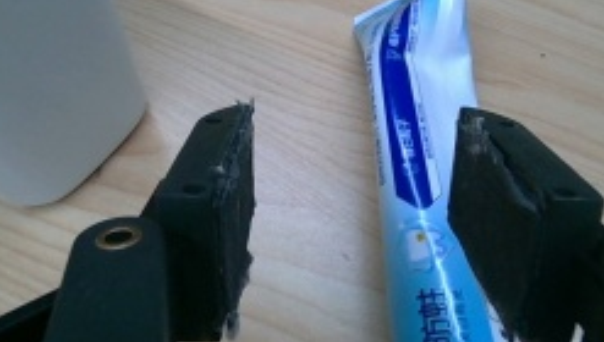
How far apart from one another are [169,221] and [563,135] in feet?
0.62

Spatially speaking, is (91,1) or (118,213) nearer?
(91,1)

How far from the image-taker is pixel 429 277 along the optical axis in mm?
149

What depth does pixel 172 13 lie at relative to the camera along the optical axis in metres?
0.25

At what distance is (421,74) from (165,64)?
0.11 metres

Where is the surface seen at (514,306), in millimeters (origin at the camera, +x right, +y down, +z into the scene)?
(31, 20, 80)

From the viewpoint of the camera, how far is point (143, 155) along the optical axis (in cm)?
21.1

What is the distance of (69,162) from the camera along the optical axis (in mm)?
189

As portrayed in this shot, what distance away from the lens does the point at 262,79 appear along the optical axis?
0.23m

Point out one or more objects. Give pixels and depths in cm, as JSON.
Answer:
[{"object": "toothpaste tube", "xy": [421, 206], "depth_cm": 15.9}]

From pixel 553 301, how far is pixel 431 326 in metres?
0.07

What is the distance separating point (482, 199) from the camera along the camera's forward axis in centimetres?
8.9

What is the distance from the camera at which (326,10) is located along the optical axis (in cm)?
24.9

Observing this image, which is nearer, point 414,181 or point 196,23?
point 414,181

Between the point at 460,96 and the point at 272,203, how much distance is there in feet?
0.27

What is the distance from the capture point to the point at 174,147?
0.21 m

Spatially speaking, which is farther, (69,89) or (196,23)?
(196,23)

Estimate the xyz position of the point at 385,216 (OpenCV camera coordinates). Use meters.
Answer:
(0.026, 0.014, 0.167)
